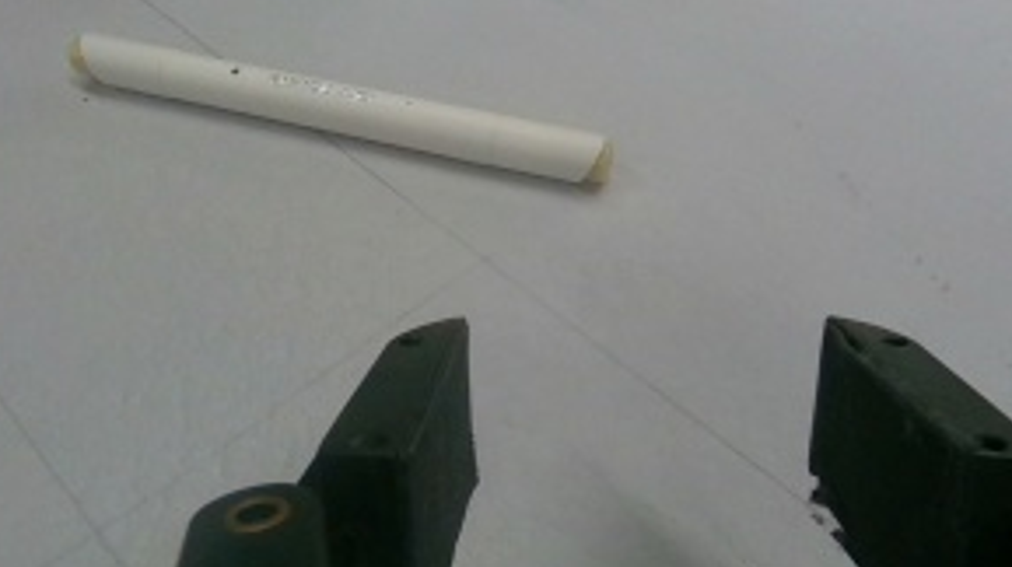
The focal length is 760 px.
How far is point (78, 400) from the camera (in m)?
0.148
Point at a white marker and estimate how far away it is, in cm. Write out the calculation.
Position in the image: (341, 106)
Edges: (72, 56), (611, 164)
Apparent span = sqrt((611 - 72)^2 + (164 - 56)^2) = 550 px
Real span: about 14.5 cm
Distance = focal length * real span / apparent span = 760 * 14.5 / 550 = 20.0 cm
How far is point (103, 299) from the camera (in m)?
0.163
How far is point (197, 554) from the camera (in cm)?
6.3
